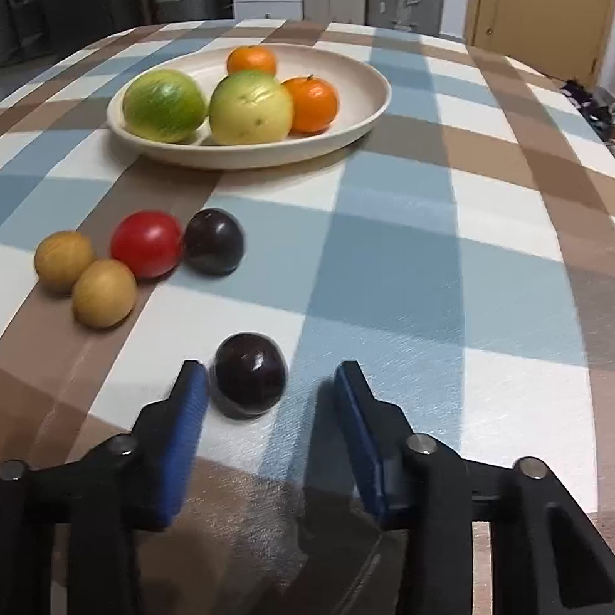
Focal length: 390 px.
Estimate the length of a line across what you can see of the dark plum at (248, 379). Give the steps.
Real span: about 2.9 cm
Endpoints: (248, 331), (248, 419)
Span in pixels = 419 - 331 = 88 px
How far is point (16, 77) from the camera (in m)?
1.960
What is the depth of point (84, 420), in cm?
12.3
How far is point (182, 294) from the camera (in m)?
0.160
